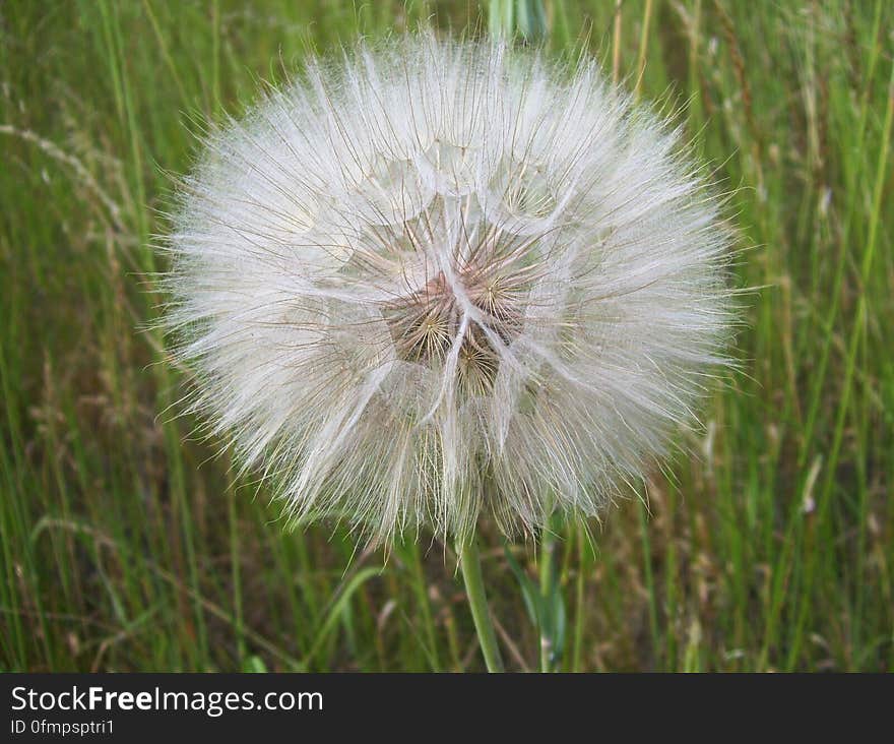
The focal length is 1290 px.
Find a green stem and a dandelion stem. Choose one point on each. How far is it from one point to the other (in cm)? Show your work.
Green stem: at (548, 595), depth ≈ 23.1 cm
Dandelion stem: at (479, 603), depth ≈ 21.0 cm
Difference in the image plane ≈ 1.3 cm
Depth difference = 23.1 − 21.0 = 2.1 cm
Distance = √(difference in the image plane² + depth difference²) = √(1.3² + 2.1²) = 2.5 cm
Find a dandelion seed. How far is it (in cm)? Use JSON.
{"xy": [447, 288], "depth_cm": 19.6}
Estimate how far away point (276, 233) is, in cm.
20.6
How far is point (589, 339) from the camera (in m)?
0.199
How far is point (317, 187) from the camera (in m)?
0.206
